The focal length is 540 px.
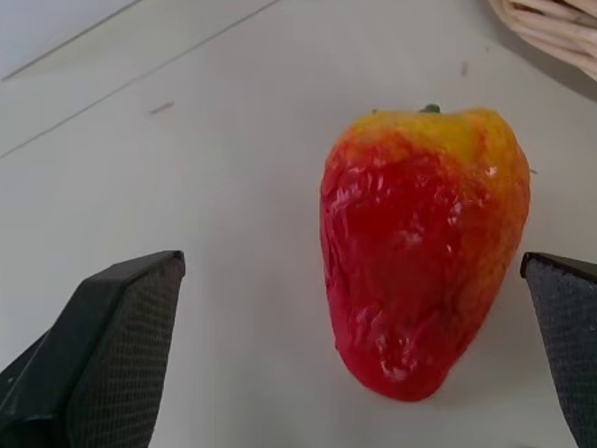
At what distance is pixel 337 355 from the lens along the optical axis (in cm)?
14.1

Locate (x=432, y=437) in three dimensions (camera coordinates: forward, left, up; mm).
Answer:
(123, -31, -50)

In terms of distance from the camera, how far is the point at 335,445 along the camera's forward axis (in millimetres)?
129

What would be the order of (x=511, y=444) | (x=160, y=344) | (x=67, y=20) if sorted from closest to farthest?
(x=160, y=344) → (x=511, y=444) → (x=67, y=20)

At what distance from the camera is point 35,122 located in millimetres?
239

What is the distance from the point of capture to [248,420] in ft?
0.441

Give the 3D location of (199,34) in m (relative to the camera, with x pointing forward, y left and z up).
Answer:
(0.243, 0.045, 0.086)

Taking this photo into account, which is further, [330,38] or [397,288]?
[330,38]

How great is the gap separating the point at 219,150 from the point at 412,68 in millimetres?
77

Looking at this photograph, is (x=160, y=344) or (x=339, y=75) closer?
(x=160, y=344)

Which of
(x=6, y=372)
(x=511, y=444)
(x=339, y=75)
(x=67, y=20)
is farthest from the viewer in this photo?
(x=67, y=20)

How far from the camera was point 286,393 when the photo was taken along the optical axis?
0.451ft

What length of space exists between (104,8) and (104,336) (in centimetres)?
24.2

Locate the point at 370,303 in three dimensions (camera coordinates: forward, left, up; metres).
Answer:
(0.126, -0.017, -0.019)

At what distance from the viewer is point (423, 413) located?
12.7cm

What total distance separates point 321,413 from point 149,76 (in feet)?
0.550

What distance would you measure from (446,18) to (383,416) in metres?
0.153

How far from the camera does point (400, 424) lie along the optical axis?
0.418 feet

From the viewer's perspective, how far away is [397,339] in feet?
0.404

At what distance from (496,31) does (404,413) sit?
0.472ft

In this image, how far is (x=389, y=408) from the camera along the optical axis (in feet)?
0.427

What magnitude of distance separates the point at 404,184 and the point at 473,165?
1.6 cm
